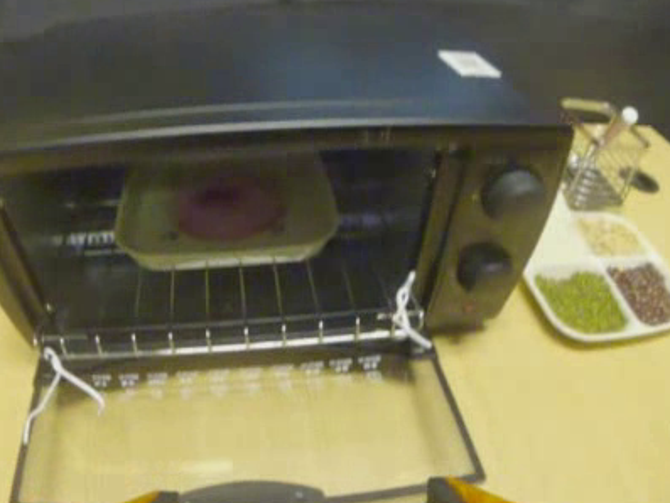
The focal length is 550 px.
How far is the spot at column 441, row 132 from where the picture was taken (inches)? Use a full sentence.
In camera coordinates, the spot at column 441, row 132 has a depth of 10.5 inches.
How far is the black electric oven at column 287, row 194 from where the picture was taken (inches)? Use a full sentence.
In camera coordinates, the black electric oven at column 287, row 194 has a depth of 16.1 inches.
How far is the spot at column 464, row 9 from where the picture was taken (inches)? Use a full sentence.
In camera coordinates, the spot at column 464, row 9 has a depth of 21.9 inches.
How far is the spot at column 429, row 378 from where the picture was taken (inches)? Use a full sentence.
In camera coordinates, the spot at column 429, row 378 has a depth of 14.2 inches.
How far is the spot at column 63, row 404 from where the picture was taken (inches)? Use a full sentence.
In camera coordinates, the spot at column 63, row 404 has a depth of 12.7 inches.
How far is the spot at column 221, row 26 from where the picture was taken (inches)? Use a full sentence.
In camera coordinates, the spot at column 221, row 26 has a depth of 15.2 inches.
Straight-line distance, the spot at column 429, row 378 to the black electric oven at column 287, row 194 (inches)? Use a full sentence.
A string stretched from the spot at column 429, row 378 to the black electric oven at column 287, row 194 would measure 7.4 inches.
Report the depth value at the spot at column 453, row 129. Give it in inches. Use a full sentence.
The spot at column 453, row 129 is at a depth of 10.5 inches.
